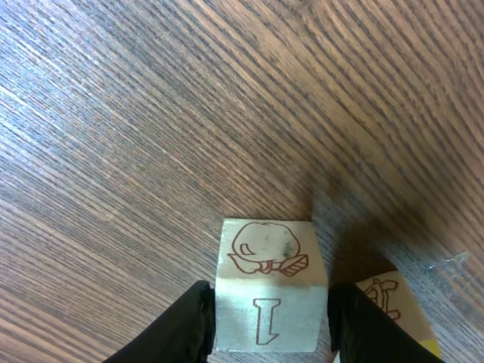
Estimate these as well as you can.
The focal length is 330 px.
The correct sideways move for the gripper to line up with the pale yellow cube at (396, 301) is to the right.
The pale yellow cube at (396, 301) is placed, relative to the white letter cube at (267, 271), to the right in this shot.
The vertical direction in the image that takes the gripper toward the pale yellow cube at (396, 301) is down.
